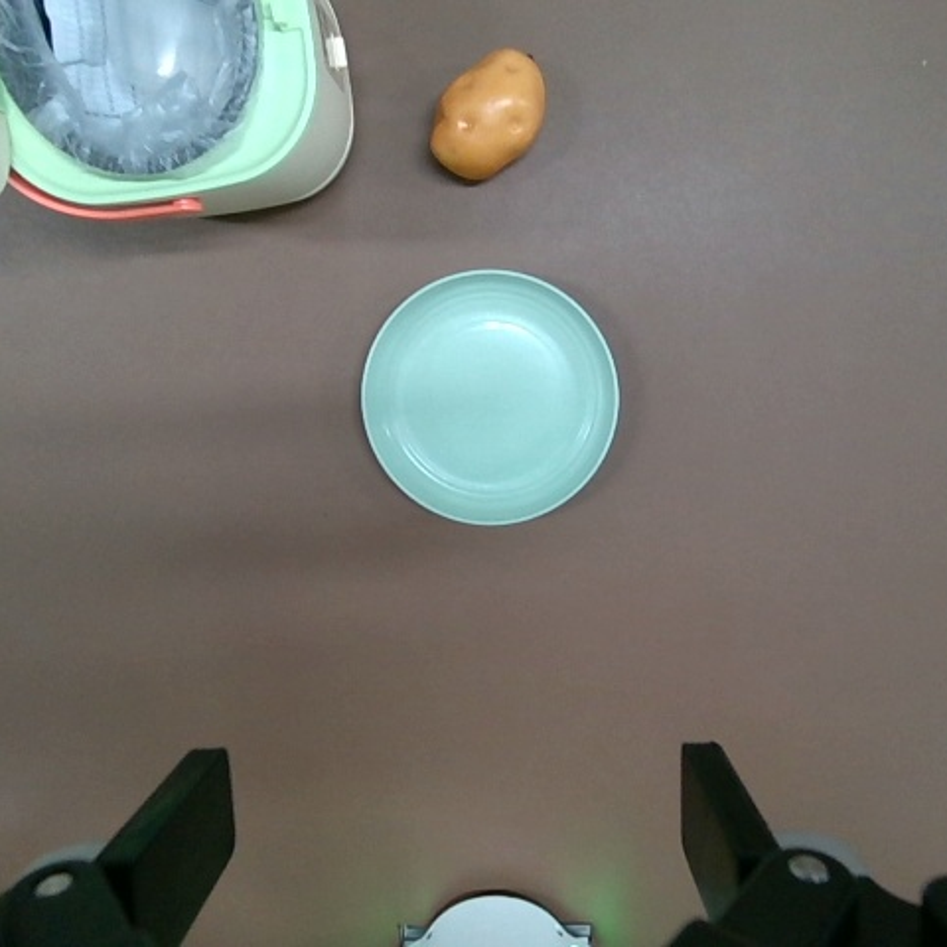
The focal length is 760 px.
narrower than 1 inch, the brown potato? Reply YES or NO. NO
what depth is the rice cooker at roughly 15.6 inches
Determine the distance from the brown potato @ (492, 109) to the rice cooker @ (119, 109). roughly 9.0 inches
